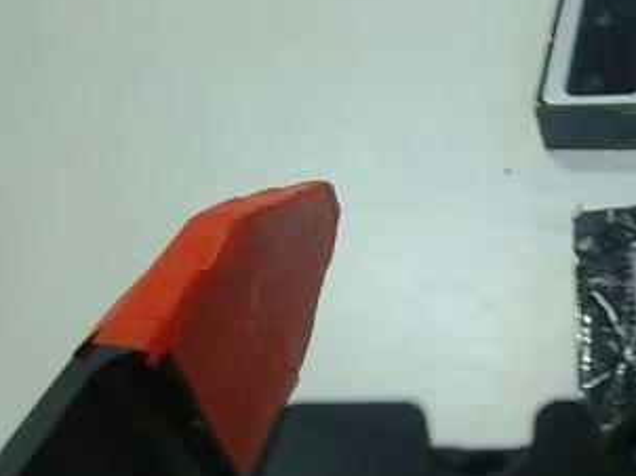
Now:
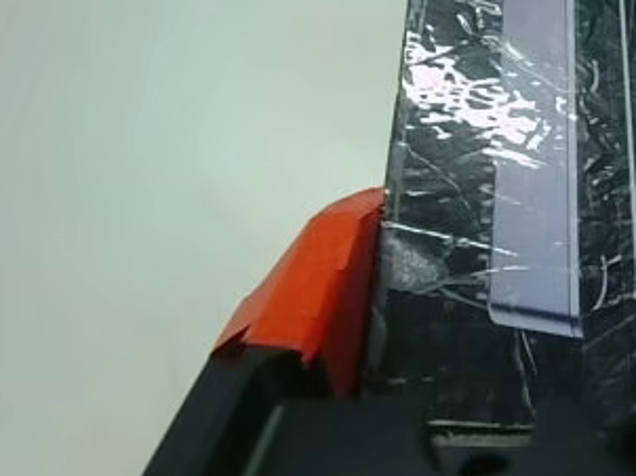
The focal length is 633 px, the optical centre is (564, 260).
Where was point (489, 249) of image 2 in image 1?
hidden
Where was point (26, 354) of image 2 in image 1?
out of view
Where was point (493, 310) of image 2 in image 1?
out of view
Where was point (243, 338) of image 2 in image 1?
on the gripper
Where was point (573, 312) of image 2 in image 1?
out of view
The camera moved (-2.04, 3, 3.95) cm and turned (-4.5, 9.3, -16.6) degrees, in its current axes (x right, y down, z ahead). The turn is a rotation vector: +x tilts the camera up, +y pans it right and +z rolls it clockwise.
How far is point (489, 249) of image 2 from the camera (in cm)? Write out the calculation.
Same point in image 1: hidden, so can't triangulate
Estimated depth ≈ 10.1 cm
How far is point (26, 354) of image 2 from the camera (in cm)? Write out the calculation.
Same point in image 1: out of view, so can't triangulate
Estimated depth ≈ 11.6 cm
